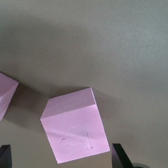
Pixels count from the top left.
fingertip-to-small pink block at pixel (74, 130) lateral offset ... 0.5 inches to the right
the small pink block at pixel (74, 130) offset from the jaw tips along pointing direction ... 0.8 inches
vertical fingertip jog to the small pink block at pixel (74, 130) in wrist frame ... 0.3 inches up
